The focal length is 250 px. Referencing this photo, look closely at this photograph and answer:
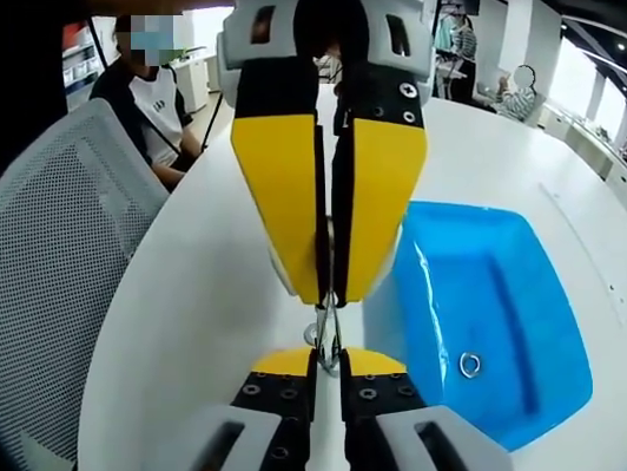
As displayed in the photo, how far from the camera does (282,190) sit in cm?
5.7

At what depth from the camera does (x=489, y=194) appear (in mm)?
268

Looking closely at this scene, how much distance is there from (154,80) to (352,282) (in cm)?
84.2

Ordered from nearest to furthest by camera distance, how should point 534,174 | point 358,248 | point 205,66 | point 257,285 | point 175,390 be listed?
point 358,248
point 175,390
point 257,285
point 534,174
point 205,66

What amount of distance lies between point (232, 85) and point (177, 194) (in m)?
0.24

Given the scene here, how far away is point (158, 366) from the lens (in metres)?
0.13

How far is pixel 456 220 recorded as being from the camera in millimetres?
170

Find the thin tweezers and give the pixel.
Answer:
(325,324)

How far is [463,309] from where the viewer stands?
159mm

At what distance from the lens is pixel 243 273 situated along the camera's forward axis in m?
0.19

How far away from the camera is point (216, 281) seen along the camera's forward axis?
18.3cm

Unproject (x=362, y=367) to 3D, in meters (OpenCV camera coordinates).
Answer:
(0.018, 0.052, 0.087)

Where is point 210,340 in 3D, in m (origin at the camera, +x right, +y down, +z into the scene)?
(-0.071, 0.071, 0.150)

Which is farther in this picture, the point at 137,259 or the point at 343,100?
the point at 137,259

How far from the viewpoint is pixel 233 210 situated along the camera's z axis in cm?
24.1

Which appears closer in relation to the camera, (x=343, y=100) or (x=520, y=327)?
(x=343, y=100)

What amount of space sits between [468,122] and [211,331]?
0.65 meters

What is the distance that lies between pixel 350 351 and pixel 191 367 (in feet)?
0.36
